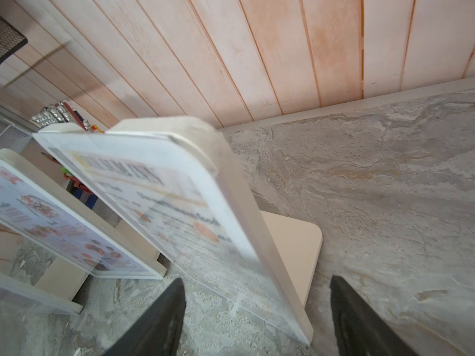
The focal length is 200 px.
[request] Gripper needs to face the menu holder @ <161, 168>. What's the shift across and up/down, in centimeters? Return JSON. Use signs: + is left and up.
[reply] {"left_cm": 4.0, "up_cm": 5.5}
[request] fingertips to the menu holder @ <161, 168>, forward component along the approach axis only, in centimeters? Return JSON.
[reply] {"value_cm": 0.9}
